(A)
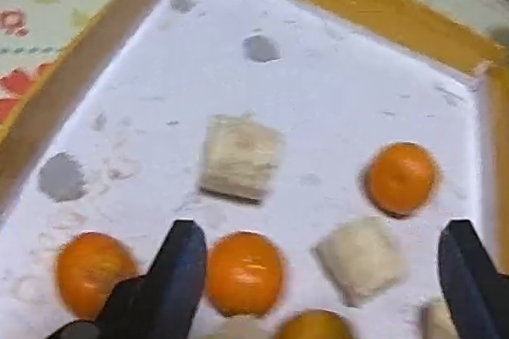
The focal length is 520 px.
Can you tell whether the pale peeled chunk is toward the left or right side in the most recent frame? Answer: Right.
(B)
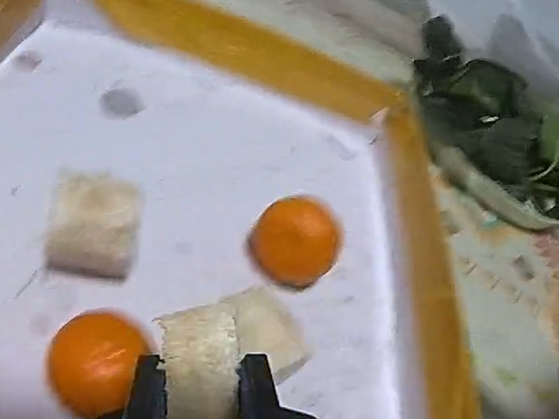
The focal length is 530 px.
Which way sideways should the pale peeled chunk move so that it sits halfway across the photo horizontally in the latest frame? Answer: Right.
